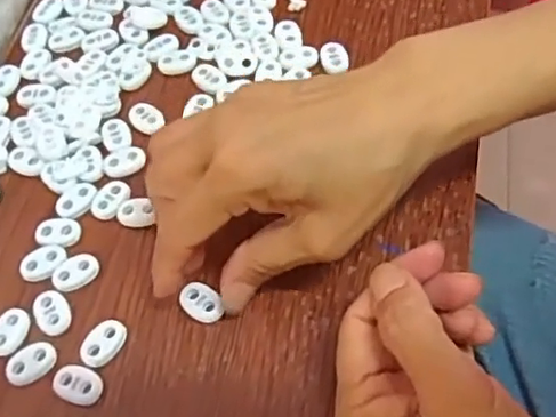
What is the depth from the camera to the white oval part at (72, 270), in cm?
33.7
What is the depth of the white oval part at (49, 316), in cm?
32.6
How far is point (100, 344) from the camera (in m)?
0.315
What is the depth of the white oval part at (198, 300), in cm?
32.4
